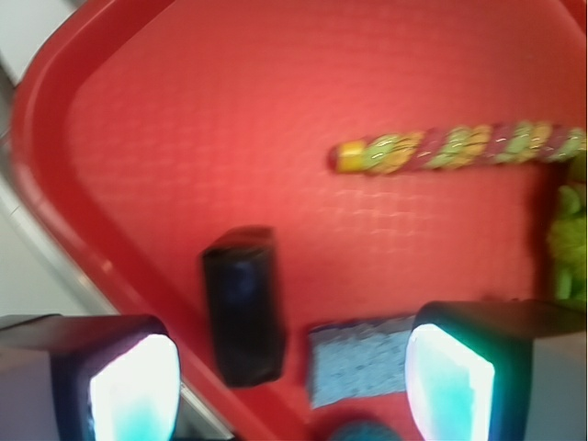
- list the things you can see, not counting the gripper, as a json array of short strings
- ["red tray", "black box-shaped object", "twisted multicolored stick", "pale blue-grey block", "green object at the right edge", "teal rounded object at the bottom"]
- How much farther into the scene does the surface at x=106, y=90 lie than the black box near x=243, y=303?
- 4.0 cm.
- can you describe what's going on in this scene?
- a gripper is looking down into a red tray with a few things spread out in it. there's a black blocky item, a twisted multicolored stick, a pale blue-grey block, and parts of a green thing and a teal rounded thing at the edges. the gripper's two fingers show at the bottom corners with bright glowing patches.
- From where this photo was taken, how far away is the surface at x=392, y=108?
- 13.5 cm.
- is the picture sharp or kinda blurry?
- a bit blurry and soft
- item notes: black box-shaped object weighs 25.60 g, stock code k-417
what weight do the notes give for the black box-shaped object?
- 25.60 g
